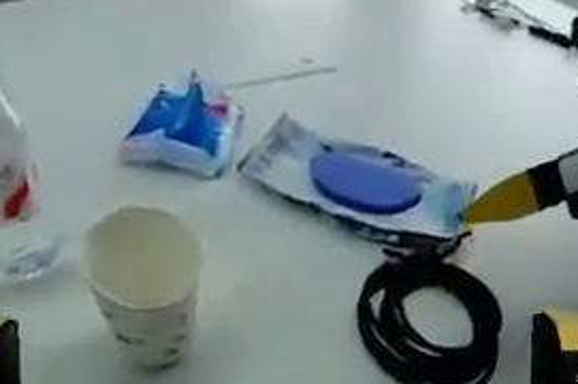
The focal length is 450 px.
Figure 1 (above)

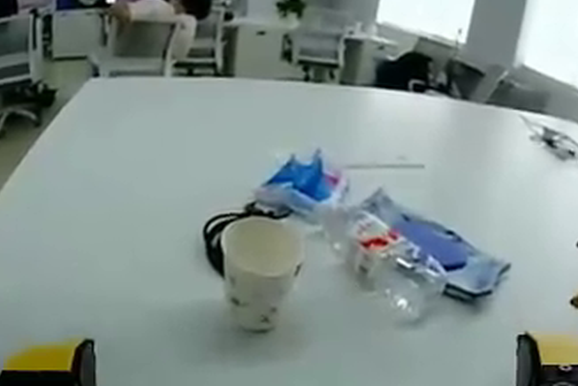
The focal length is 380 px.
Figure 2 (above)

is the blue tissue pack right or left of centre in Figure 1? Left.
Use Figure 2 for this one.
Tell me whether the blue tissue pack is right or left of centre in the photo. Right.
